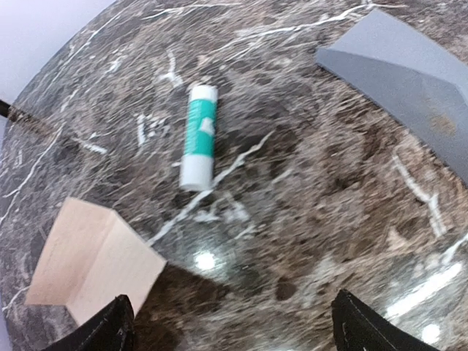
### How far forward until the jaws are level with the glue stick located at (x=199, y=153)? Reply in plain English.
The fingertips would come level with the glue stick located at (x=199, y=153) after a forward move of 5 inches.

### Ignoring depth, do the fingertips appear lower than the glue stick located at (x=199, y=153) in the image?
Yes.

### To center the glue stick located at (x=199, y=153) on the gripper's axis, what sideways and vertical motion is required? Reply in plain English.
The sideways and vertical offset from the gripper's axis to the glue stick located at (x=199, y=153) is 1 inch left and 1 inch up.

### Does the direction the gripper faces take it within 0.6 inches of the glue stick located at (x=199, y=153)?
No

